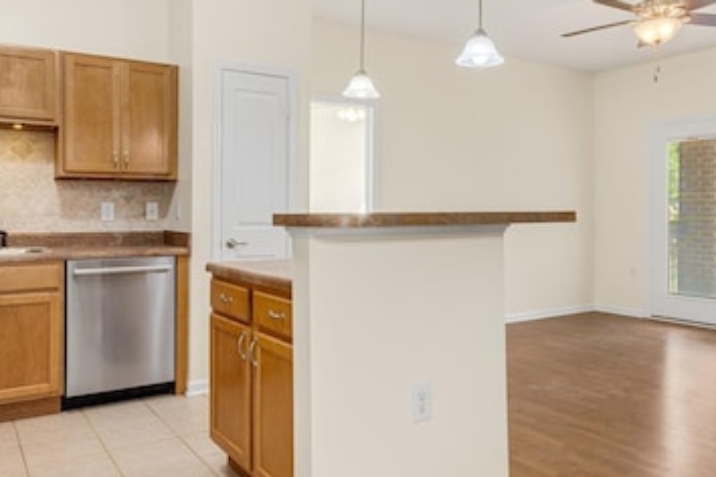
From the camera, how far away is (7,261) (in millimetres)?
3632

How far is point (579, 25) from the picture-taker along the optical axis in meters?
5.29

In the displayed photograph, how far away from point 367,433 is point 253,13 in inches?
126

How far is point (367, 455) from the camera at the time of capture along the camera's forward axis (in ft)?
6.76

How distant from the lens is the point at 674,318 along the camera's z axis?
6.38 metres

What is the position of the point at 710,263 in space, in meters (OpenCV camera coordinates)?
(3.44, 0.25, 6.04)

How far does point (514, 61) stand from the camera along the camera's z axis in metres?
6.55

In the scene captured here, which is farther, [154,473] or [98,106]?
[98,106]

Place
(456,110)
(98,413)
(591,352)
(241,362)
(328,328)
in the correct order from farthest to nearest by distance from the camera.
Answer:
(456,110), (591,352), (98,413), (241,362), (328,328)

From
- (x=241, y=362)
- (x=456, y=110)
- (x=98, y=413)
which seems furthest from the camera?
(x=456, y=110)

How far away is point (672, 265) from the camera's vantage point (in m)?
6.40

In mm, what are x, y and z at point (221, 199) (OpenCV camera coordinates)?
(-867, -259, 4229)

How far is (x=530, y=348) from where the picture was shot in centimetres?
532

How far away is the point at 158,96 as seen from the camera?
14.1 feet

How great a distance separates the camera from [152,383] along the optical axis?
408 centimetres

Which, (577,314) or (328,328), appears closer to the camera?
(328,328)

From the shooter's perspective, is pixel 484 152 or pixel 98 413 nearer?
pixel 98 413

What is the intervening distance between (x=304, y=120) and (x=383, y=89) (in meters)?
1.41

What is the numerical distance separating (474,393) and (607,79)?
19.0 ft

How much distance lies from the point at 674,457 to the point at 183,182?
3.27m

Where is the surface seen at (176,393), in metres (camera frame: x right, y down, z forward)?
(-1.12, 0.96, 4.17)

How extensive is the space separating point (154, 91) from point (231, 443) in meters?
2.48

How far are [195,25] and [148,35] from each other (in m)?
0.59
